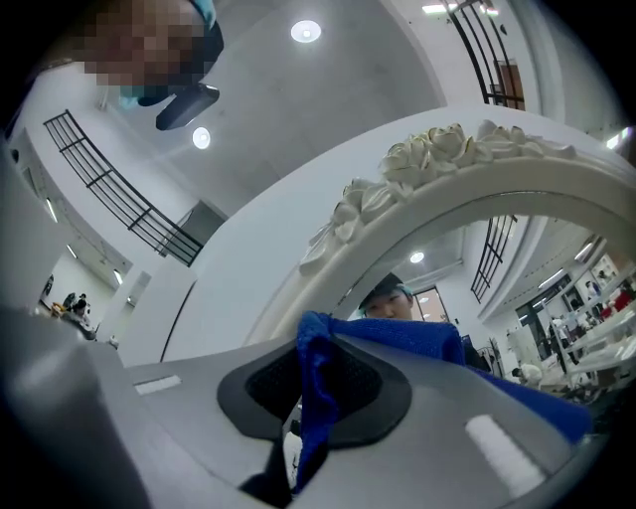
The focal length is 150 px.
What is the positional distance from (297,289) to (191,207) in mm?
4880

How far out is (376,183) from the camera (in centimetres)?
12.5

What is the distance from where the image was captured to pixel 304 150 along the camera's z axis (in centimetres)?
319.7

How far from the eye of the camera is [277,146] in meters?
3.06

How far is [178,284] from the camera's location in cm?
76.2

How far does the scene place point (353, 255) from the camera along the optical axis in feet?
0.39

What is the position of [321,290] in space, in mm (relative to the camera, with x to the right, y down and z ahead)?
(3, 26, 117)

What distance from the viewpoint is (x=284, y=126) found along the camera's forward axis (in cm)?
266.0

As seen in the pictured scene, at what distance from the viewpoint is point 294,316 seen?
0.11 m

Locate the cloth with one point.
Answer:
(319,397)

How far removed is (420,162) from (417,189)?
28mm

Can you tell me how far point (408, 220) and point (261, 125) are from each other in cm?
402.3

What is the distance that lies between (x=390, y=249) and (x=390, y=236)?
13 mm

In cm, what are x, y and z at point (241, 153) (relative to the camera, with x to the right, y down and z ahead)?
(-187.6, -259.3, 304.6)

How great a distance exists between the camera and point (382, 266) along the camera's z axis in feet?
0.44
